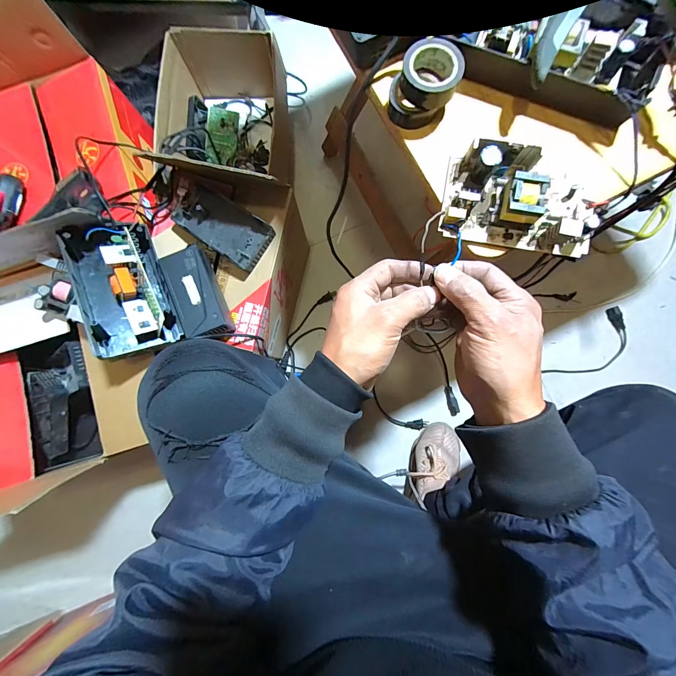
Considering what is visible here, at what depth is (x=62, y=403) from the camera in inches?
22.86

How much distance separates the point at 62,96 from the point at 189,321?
56.3 centimetres

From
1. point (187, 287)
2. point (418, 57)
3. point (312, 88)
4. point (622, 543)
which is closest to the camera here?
point (622, 543)

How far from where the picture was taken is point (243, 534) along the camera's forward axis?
9.07 inches

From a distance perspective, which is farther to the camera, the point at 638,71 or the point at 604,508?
the point at 638,71

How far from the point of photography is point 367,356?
0.804 ft

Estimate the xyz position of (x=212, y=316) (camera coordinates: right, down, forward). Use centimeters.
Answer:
(-20.2, -3.5, 50.2)

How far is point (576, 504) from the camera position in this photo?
217 mm

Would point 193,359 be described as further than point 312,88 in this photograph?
No

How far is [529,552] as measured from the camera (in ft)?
0.76

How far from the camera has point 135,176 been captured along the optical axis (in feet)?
2.06

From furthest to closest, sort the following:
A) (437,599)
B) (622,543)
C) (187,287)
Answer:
(187,287) > (437,599) > (622,543)

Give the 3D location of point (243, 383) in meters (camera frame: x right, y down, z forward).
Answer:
(-0.093, 0.045, 0.306)

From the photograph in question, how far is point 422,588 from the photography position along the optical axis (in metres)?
0.31

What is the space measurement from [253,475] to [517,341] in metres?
0.22

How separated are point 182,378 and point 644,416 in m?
0.54

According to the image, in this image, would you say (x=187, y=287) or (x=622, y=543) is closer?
(x=622, y=543)

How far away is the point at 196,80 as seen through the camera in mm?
807

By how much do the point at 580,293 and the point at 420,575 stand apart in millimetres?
780

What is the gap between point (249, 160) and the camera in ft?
2.63

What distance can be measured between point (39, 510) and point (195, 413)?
875mm

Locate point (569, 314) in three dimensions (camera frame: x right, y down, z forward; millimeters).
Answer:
(586, -59, 788)

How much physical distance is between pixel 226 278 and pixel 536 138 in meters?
0.50
